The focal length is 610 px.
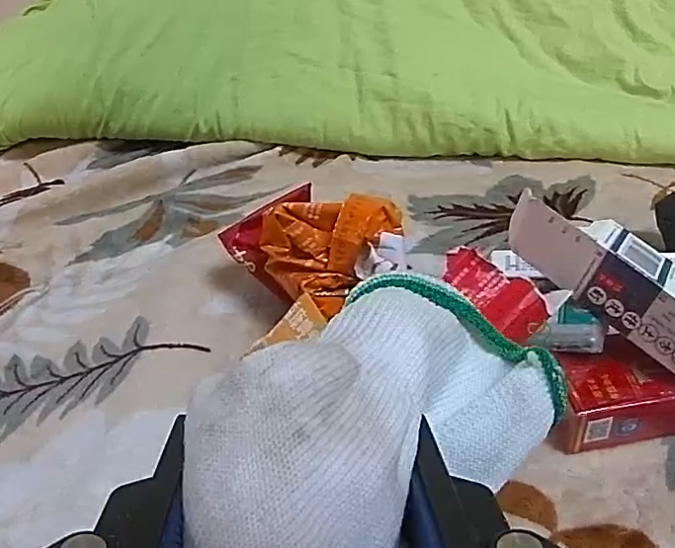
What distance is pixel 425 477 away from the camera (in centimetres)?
9.3

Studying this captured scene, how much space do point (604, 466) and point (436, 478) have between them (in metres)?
0.171

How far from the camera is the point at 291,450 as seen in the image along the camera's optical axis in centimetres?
8.6

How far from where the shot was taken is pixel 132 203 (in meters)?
0.449

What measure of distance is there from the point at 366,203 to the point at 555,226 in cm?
8.5

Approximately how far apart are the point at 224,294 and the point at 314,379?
0.770 ft

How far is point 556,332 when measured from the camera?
26.0 cm

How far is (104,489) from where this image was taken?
0.223 metres

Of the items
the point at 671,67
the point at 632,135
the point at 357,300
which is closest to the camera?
the point at 357,300

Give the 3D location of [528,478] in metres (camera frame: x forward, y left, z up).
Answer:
(0.228, -0.078, -0.082)

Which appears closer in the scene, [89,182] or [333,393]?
[333,393]

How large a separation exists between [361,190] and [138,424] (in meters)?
0.267

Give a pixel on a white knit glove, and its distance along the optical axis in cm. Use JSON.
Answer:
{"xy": [337, 458], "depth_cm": 8.6}

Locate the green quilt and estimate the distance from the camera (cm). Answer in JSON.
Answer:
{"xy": [436, 14], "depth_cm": 52.9}

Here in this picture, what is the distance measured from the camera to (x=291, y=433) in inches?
3.44

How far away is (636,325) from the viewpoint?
24.3cm

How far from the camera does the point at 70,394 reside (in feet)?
0.904

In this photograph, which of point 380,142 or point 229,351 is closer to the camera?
point 229,351

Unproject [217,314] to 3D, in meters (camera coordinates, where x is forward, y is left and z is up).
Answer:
(0.313, 0.062, -0.021)
